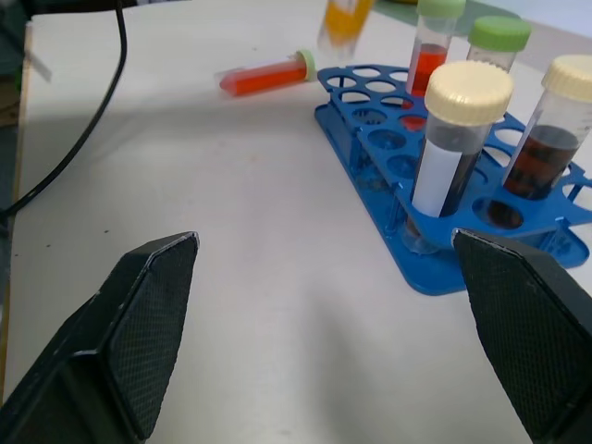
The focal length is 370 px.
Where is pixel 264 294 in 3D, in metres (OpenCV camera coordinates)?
(-0.016, 0.044, 0.218)

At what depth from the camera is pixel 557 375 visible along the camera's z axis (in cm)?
6.2

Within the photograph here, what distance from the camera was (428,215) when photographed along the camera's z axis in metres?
0.213

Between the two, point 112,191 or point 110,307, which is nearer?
point 110,307

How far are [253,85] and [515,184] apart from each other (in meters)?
0.289

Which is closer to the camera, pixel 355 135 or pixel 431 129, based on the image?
pixel 431 129

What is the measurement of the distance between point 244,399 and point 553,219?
201 mm

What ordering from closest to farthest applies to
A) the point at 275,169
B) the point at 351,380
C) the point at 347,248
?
1. the point at 351,380
2. the point at 347,248
3. the point at 275,169

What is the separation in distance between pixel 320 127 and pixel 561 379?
32.6cm

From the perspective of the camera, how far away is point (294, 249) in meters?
0.246

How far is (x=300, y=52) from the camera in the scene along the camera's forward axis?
0.427 metres

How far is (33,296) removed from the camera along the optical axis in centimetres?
21.7

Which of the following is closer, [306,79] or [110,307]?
[110,307]

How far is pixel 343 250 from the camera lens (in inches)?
9.74

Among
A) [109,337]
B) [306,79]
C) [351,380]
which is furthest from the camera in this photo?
[306,79]

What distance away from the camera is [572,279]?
6.7 centimetres

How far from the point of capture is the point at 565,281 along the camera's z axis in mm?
66

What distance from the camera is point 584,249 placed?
0.810ft

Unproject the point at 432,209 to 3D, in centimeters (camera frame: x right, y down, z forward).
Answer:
(8.2, -0.6, 21.0)

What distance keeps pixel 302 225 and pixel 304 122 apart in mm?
150

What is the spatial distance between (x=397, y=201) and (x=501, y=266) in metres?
0.157

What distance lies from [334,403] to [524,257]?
0.428 ft

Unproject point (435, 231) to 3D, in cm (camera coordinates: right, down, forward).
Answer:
(8.1, 0.6, 20.4)
